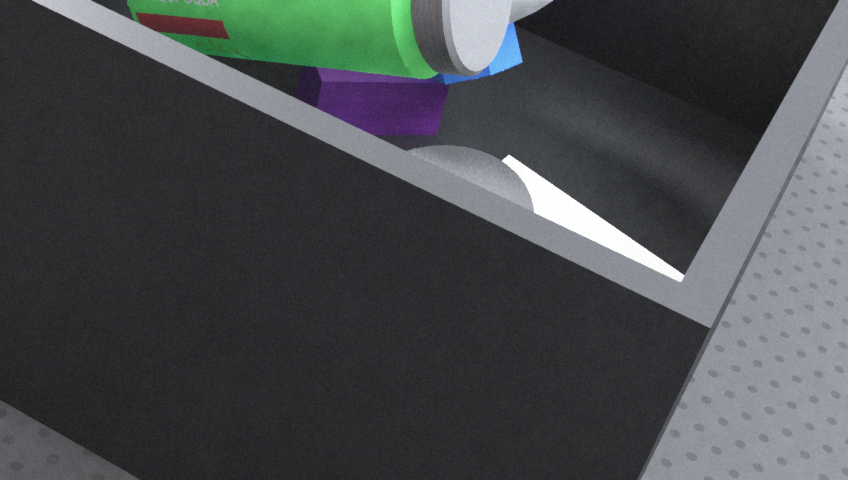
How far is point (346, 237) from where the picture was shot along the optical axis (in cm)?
37.2

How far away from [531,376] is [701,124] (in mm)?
393

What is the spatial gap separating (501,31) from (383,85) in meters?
0.142

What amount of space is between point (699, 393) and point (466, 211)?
25.6cm

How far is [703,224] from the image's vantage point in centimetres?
65.9

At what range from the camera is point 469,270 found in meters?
0.358

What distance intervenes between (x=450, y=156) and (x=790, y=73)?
31.5 centimetres

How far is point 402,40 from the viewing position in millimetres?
472

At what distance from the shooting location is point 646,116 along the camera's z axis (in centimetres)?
72.3

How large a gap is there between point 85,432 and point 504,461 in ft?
0.541

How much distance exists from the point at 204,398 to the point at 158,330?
27 millimetres

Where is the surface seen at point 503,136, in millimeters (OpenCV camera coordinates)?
(40, -52, 679)

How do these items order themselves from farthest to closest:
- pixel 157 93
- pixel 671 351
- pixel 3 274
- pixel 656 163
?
pixel 656 163 → pixel 3 274 → pixel 157 93 → pixel 671 351

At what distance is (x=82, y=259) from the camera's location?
427 millimetres

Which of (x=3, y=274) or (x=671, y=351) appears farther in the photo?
(x=3, y=274)

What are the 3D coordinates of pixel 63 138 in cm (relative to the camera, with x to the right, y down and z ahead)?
(-10.7, -3.0, 40.2)

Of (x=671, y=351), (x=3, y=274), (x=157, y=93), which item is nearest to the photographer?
(x=671, y=351)

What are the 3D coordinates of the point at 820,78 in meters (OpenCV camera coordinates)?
(0.130, -0.053, 0.444)

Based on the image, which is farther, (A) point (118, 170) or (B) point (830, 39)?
(B) point (830, 39)

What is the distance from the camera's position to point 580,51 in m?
0.757

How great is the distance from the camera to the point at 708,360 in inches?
23.16

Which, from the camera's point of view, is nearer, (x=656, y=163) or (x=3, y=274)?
(x=3, y=274)

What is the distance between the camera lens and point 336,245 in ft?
1.231
